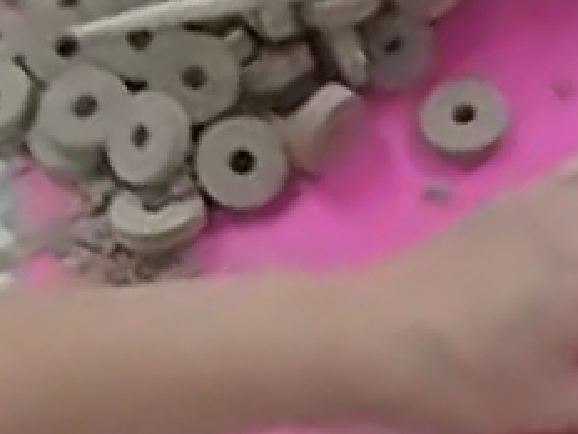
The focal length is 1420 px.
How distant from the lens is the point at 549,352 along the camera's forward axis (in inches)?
16.28

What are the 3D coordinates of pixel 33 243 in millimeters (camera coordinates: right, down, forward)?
(-97, 9, 563)

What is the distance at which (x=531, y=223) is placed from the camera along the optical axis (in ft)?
1.401

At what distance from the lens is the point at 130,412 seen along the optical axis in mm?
394

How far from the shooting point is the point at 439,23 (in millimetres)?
575

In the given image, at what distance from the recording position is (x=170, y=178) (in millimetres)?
542

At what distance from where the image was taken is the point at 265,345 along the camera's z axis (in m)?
0.395

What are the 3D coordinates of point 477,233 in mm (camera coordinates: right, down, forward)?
(56, 5, 422)

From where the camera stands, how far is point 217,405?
399mm

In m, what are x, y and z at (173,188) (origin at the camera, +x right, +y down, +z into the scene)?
(-0.043, -0.011, 0.543)

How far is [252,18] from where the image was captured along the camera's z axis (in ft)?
1.834

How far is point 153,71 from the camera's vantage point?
0.575 metres
